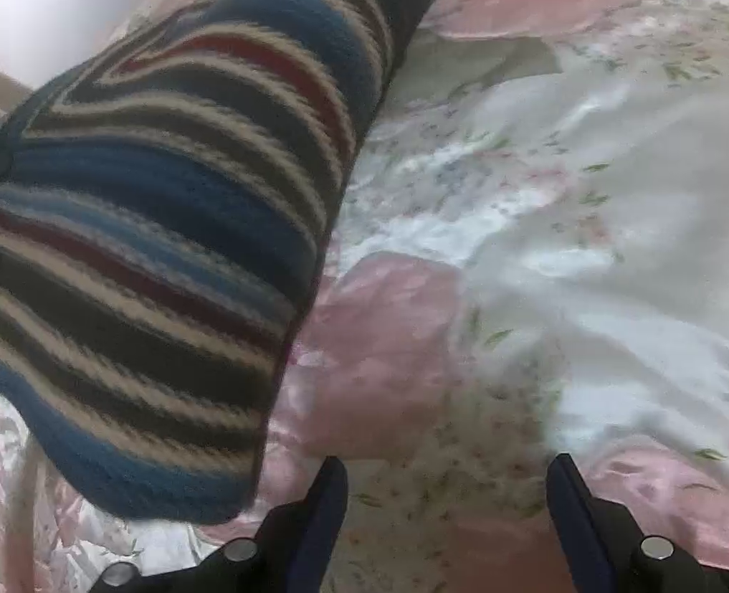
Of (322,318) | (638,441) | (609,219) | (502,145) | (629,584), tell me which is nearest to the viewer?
(629,584)

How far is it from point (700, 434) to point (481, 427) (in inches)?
2.76

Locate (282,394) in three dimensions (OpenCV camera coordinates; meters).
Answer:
(-0.038, 0.043, 0.192)

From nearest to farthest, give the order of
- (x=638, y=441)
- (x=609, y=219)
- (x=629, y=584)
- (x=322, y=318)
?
(x=629, y=584) → (x=638, y=441) → (x=609, y=219) → (x=322, y=318)

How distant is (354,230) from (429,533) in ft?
0.441

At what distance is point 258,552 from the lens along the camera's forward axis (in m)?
0.074

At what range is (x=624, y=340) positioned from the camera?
0.372 feet

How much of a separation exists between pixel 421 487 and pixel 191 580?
0.089 meters

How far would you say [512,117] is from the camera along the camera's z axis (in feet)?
0.551

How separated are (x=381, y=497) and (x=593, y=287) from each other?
0.103 meters

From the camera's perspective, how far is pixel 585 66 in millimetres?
150

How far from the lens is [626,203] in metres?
0.126

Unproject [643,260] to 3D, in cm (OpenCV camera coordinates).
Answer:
(8.6, -1.4, 11.7)

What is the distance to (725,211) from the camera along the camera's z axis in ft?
0.333

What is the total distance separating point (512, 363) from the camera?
5.32 inches

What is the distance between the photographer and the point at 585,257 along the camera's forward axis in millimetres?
131

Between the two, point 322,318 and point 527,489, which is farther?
point 322,318

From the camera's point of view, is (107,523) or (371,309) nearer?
(371,309)

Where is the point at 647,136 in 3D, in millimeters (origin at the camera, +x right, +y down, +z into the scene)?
(98, -62, 127)

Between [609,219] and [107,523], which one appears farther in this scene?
[107,523]

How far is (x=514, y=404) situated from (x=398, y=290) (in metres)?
0.067

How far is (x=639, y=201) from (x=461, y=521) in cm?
12.3

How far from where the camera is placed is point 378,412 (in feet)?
0.523
